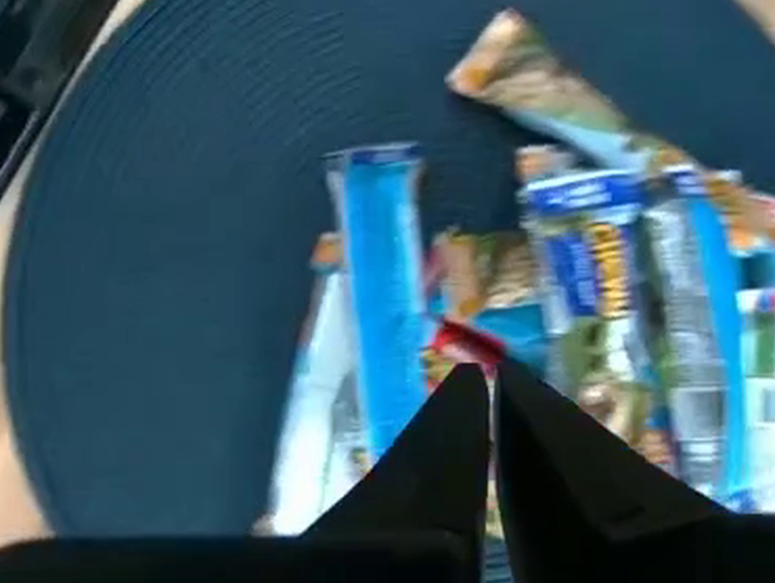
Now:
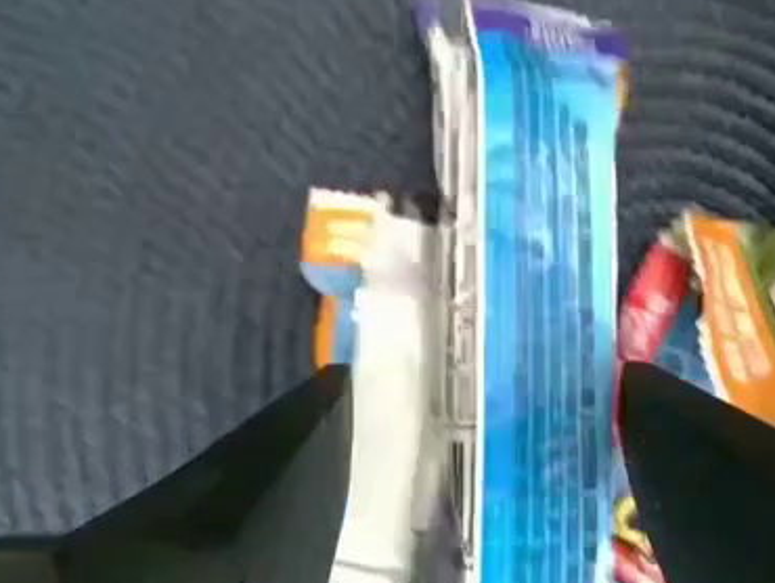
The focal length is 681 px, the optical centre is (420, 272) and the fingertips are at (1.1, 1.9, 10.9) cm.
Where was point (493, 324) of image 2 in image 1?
[353, 281]
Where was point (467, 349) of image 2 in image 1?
[346, 294]
